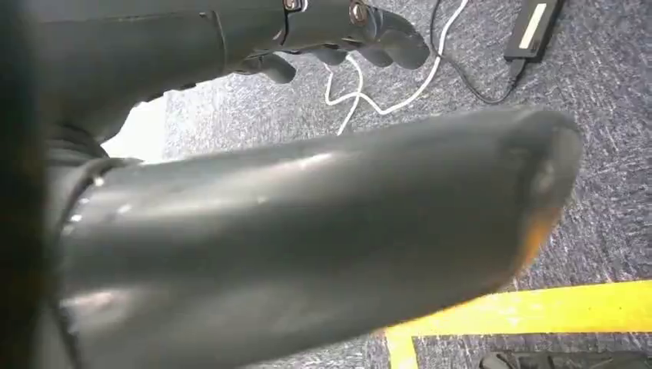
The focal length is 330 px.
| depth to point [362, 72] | 80 cm |
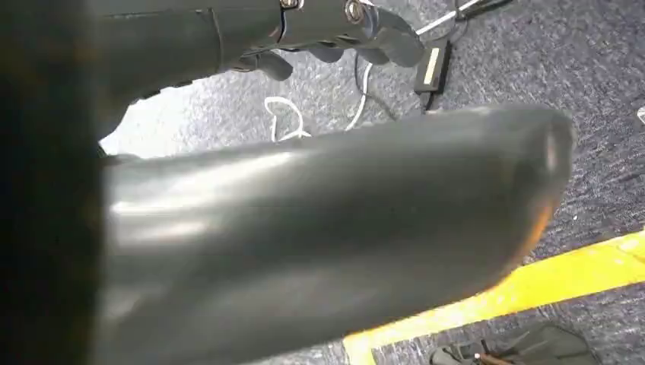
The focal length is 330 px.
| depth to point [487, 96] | 56 cm |
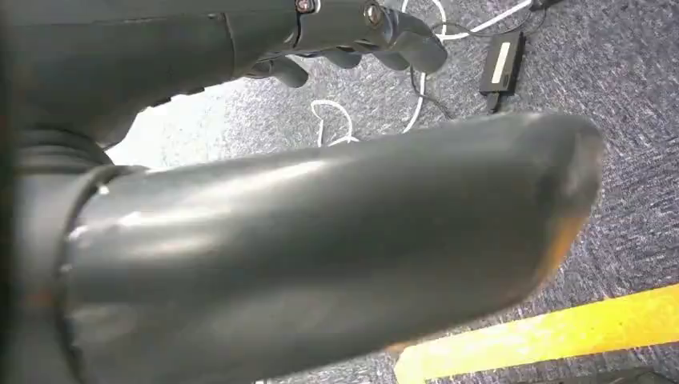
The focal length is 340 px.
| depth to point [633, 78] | 46 cm |
